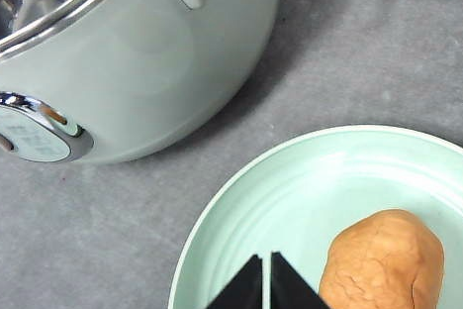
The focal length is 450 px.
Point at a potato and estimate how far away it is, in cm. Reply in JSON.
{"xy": [382, 276], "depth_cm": 18.9}
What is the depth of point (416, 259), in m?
0.19
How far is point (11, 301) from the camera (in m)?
0.32
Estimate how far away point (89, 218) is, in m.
0.33
